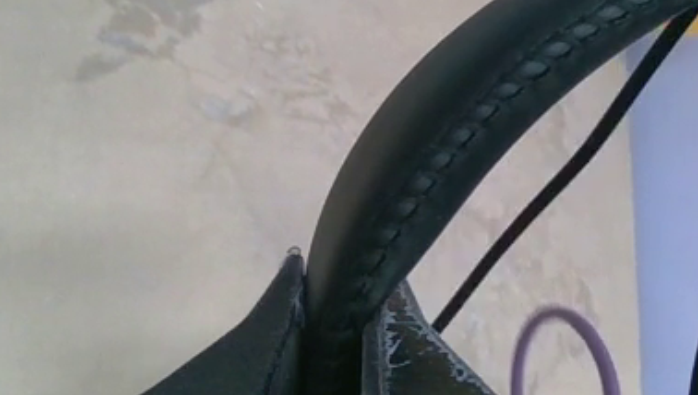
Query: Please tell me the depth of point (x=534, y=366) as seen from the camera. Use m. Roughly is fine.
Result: Approx. 0.70 m.
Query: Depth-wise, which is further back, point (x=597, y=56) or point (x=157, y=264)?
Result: Point (x=157, y=264).
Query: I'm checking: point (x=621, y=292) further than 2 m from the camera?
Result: No.
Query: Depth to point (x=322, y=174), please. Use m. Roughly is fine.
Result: Approx. 0.57 m.
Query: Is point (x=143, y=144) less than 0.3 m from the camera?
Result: No.
